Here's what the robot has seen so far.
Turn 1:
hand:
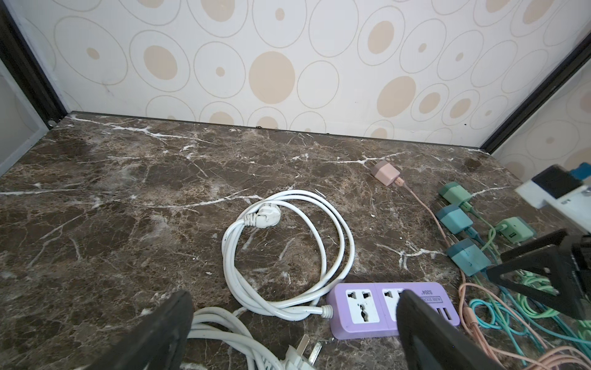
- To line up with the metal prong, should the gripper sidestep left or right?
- Right.
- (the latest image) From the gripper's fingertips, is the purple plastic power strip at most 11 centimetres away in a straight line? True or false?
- False.
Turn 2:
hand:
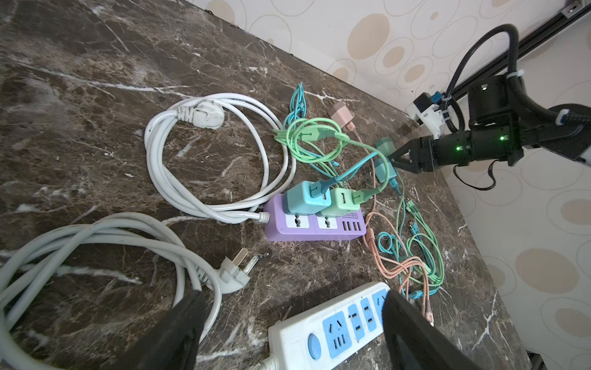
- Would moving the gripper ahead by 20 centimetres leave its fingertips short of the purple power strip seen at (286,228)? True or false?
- False.
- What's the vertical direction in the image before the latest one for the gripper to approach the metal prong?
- Down.
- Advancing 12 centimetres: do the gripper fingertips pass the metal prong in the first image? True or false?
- True.
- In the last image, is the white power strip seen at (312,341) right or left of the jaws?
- Right.
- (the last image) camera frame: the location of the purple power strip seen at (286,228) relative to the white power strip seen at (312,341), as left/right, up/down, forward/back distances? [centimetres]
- 3 centimetres left, 10 centimetres up, 4 centimetres forward.
